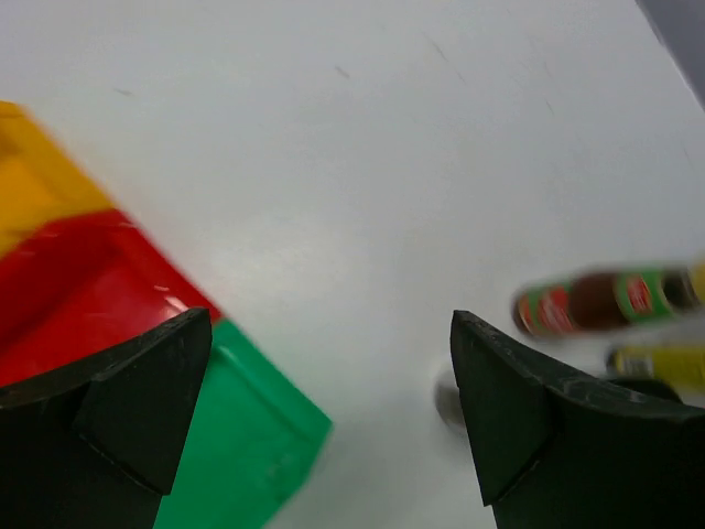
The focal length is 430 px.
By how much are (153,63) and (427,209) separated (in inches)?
11.53

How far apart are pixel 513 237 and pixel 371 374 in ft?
0.646

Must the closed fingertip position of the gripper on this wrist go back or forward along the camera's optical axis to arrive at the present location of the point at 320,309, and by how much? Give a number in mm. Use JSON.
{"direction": "forward", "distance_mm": 235}

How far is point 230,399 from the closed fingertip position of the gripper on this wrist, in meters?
0.242

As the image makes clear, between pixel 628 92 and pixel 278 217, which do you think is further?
pixel 628 92

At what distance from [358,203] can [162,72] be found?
220mm

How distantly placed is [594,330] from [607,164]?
237 mm

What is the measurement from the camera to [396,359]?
38.7 cm

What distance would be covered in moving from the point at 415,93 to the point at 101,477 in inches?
17.25

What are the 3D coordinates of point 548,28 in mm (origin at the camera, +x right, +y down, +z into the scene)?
(233, -275, 489)

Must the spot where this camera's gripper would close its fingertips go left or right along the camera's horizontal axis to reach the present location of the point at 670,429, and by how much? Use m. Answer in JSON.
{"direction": "right", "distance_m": 0.042}

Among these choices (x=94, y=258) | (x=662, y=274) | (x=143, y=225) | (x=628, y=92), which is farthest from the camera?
(x=628, y=92)

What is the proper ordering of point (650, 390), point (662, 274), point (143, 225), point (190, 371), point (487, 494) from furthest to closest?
point (143, 225) → point (650, 390) → point (662, 274) → point (190, 371) → point (487, 494)

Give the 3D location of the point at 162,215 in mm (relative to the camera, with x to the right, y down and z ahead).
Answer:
(-159, -47, 376)

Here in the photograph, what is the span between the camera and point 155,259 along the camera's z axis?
33.7cm

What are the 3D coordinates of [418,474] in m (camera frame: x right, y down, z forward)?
(0.064, 0.177, 0.371)

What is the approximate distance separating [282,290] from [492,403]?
0.956ft

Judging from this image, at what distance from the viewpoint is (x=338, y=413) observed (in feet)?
1.213

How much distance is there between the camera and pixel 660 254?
0.456 m

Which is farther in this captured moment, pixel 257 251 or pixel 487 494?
pixel 257 251

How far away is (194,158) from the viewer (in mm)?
390

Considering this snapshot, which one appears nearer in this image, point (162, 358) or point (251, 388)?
point (162, 358)

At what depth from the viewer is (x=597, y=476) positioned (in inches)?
2.44

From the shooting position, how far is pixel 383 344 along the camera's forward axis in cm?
38.8

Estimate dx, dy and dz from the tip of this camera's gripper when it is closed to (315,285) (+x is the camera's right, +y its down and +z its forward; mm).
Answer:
(-20, -1, 238)

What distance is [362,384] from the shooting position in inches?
14.89

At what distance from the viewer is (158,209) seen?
376 millimetres
